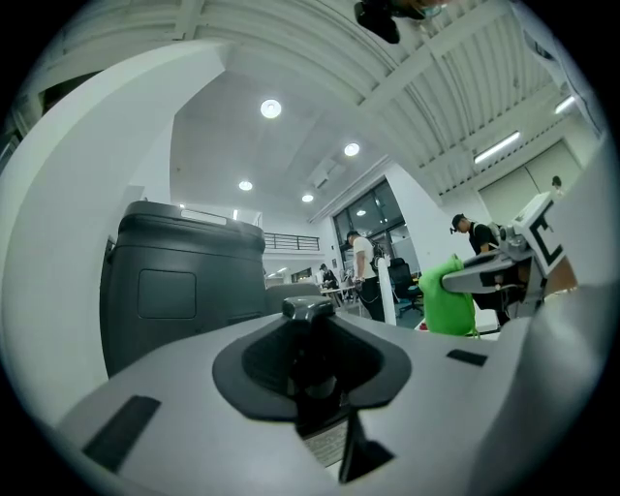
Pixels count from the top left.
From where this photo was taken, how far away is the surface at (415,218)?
I'd estimate 373 cm.
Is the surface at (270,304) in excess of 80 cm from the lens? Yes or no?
No
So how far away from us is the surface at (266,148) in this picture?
Its depth is about 386 cm.
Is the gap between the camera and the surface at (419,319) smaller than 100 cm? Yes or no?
No
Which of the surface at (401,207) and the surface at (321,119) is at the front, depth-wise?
Going with the surface at (321,119).
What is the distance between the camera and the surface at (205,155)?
Approximately 349 cm.
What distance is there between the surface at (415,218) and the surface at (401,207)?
Around 56 cm, point to point.
